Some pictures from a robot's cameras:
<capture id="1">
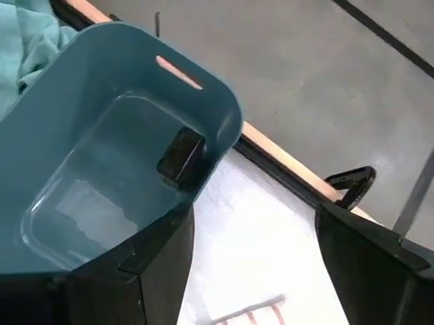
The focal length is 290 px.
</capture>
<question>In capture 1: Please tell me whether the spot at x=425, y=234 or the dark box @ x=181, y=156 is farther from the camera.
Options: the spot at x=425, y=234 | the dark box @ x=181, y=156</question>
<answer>the spot at x=425, y=234</answer>
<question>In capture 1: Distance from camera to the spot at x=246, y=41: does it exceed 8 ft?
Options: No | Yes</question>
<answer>No</answer>
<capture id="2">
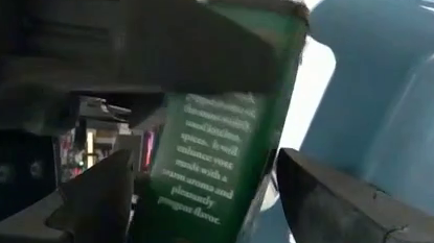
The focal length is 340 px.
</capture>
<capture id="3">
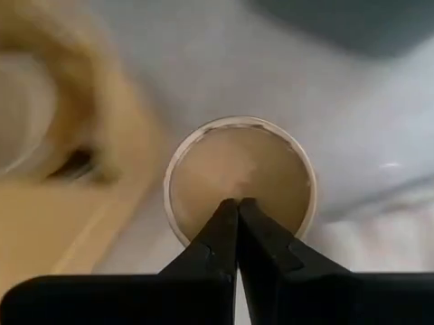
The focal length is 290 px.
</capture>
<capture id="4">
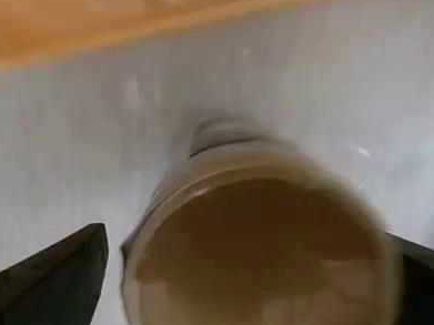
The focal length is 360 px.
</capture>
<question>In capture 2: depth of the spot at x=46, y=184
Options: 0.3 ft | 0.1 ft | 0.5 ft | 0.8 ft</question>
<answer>0.5 ft</answer>
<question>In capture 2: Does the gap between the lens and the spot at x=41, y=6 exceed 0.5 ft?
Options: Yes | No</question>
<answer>No</answer>
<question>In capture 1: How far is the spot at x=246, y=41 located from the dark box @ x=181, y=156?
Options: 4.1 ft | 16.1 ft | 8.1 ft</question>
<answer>4.1 ft</answer>
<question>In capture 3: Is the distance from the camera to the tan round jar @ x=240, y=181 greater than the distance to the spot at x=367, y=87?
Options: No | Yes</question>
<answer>No</answer>
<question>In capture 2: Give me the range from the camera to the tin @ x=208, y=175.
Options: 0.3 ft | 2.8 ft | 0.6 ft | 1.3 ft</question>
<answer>0.3 ft</answer>
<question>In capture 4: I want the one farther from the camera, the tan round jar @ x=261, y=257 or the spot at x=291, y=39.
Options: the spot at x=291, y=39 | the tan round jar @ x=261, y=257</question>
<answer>the spot at x=291, y=39</answer>
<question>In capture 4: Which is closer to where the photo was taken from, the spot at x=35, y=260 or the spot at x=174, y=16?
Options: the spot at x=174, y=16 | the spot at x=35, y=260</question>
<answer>the spot at x=35, y=260</answer>
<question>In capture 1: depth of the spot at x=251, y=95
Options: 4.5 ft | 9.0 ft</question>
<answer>4.5 ft</answer>
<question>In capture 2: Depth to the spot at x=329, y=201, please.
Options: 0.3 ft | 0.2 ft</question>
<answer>0.3 ft</answer>
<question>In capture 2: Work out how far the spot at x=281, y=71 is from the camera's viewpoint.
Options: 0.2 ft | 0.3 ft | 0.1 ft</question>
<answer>0.3 ft</answer>
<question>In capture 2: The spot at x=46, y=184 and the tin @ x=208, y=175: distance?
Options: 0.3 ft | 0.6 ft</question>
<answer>0.3 ft</answer>
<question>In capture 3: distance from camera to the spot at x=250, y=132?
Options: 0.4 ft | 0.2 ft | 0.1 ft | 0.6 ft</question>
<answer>0.4 ft</answer>
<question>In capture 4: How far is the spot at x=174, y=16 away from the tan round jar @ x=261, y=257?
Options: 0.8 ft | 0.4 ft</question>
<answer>0.4 ft</answer>
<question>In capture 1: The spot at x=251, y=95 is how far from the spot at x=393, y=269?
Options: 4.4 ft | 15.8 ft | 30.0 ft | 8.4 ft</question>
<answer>4.4 ft</answer>
